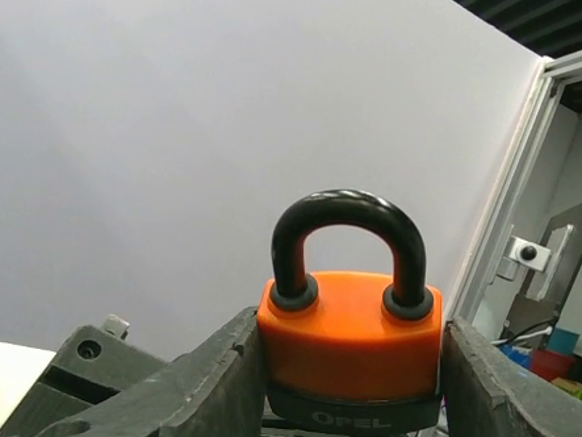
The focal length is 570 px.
Grasp planning: width of the padlock at (347, 324)? It's about 1.6 inches across.
